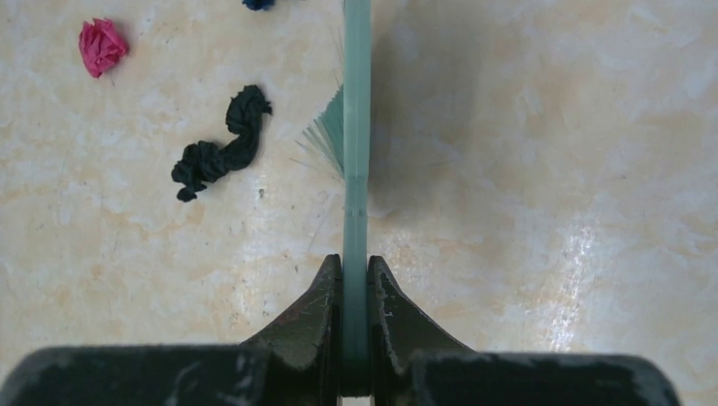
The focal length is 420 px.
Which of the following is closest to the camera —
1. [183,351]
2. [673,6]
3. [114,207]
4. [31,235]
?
[183,351]

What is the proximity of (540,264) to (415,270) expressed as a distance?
0.071 m

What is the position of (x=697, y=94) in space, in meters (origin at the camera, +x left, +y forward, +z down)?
(-0.166, 0.200, -0.053)

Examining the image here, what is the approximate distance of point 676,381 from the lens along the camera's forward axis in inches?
8.15

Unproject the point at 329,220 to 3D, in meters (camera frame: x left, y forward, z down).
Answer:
(0.019, 0.270, 0.011)

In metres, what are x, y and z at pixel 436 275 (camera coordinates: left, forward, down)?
(-0.046, 0.248, 0.043)

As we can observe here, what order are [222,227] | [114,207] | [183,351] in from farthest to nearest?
[114,207]
[222,227]
[183,351]

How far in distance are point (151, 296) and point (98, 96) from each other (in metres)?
0.162

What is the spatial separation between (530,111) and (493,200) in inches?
2.05

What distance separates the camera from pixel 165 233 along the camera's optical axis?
0.317 meters

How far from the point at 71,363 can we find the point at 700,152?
25.7 cm

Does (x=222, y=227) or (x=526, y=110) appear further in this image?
(x=222, y=227)

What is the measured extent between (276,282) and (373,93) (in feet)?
0.460

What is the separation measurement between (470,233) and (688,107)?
4.90 inches

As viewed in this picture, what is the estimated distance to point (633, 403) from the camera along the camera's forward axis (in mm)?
32

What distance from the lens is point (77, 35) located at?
33.9 cm

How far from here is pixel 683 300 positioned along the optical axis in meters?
0.205

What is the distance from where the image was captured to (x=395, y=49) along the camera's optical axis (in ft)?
0.824

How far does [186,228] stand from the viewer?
310mm

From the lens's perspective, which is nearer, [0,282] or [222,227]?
[222,227]

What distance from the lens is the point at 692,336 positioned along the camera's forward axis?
0.204 meters

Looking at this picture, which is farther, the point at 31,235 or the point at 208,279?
the point at 31,235

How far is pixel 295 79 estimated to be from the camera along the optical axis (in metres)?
0.274
